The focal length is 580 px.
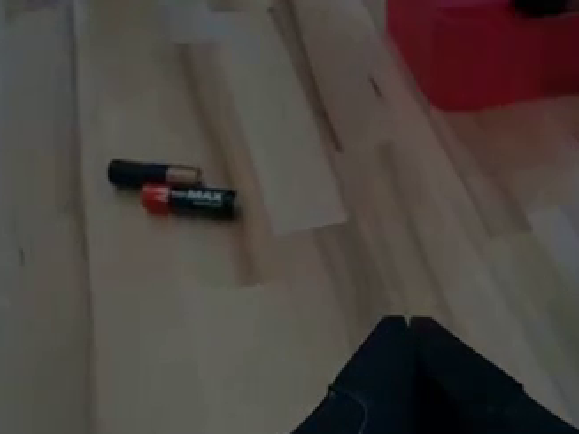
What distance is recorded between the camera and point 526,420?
0.205ft

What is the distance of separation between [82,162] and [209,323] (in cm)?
13.1

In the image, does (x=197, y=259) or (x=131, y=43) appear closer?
(x=197, y=259)

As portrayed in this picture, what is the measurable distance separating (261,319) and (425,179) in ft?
0.414

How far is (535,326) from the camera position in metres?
0.265

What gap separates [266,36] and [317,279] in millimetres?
202

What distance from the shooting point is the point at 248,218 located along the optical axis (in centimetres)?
31.0

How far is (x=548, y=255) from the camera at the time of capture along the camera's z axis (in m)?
0.289

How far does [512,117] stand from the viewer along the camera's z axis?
1.164 ft

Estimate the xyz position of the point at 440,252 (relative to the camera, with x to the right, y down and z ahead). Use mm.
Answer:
(79, 19, 293)

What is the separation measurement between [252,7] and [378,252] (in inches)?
9.05

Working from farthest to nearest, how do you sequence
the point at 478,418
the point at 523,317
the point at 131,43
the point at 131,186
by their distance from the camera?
the point at 131,43
the point at 131,186
the point at 523,317
the point at 478,418

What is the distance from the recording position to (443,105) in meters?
0.357

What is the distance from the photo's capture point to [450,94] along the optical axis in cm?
35.0

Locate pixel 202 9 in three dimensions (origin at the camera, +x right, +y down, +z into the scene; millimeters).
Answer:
(-61, -149, 429)

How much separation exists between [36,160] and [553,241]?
290 mm

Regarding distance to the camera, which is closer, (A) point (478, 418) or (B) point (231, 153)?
(A) point (478, 418)

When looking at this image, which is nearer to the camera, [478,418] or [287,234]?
[478,418]

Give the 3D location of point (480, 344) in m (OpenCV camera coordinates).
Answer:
(0.090, 0.060, 0.260)

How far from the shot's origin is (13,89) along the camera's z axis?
378mm

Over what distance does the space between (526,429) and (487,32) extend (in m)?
0.296

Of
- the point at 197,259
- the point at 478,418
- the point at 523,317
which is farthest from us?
the point at 197,259

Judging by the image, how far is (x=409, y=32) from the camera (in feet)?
1.216
